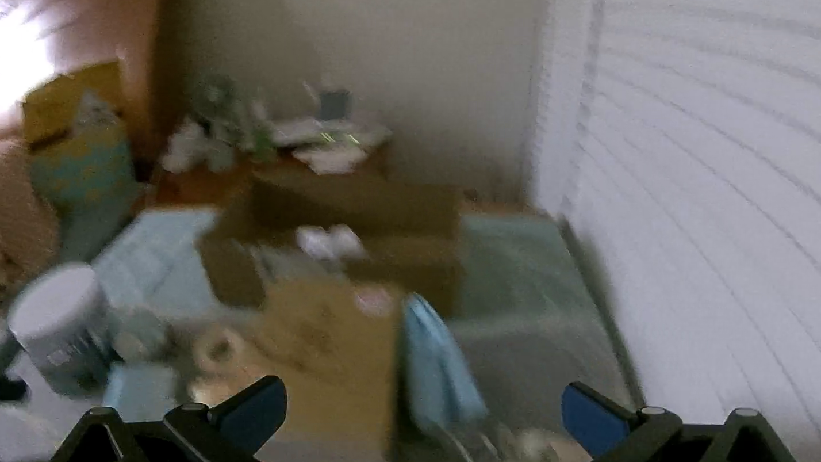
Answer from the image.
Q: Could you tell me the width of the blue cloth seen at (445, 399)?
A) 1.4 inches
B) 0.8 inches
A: A)
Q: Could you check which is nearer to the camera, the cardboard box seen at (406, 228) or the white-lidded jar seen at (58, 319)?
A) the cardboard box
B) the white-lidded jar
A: B)
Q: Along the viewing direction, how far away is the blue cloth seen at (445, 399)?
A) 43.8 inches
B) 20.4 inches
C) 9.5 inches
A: C)
